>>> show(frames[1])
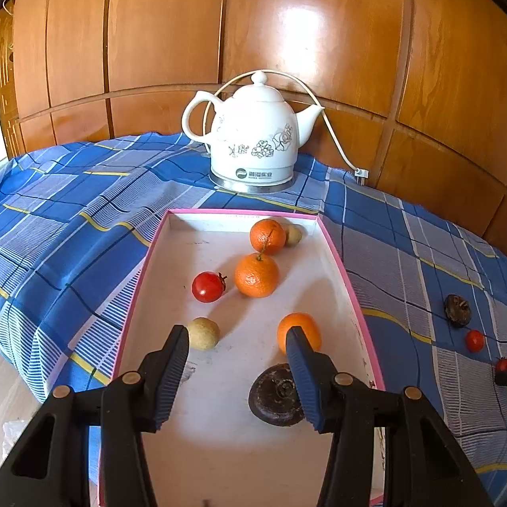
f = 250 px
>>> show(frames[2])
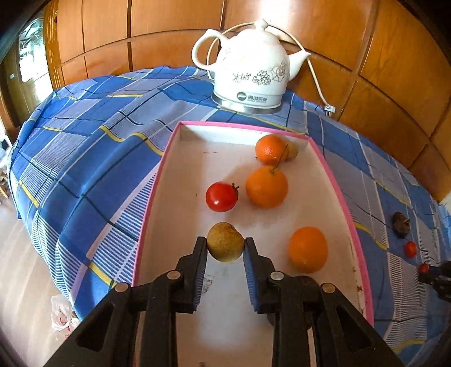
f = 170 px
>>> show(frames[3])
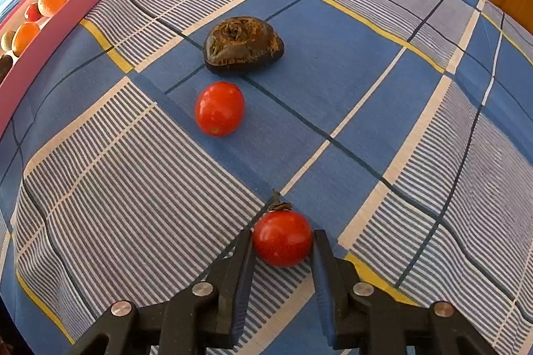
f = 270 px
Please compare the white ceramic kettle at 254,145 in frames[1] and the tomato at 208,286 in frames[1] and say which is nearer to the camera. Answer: the tomato
